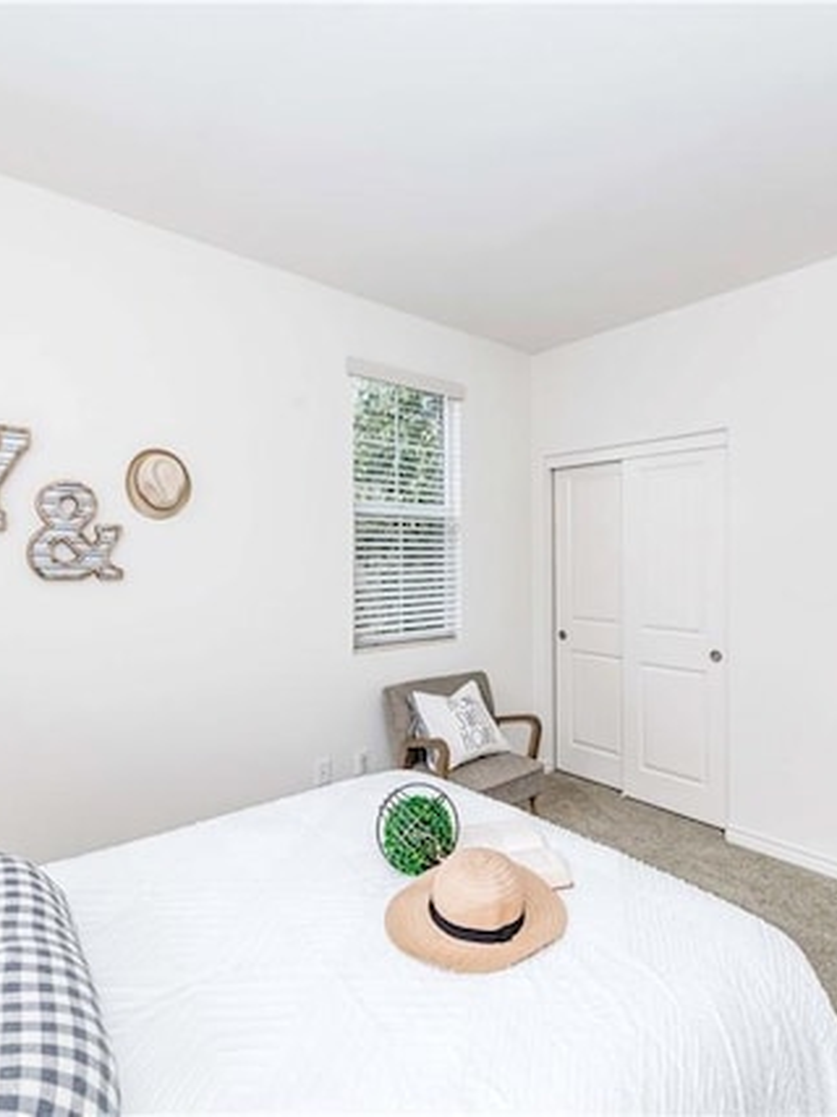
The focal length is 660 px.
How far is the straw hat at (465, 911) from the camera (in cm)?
135.0
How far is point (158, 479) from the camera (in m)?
2.666
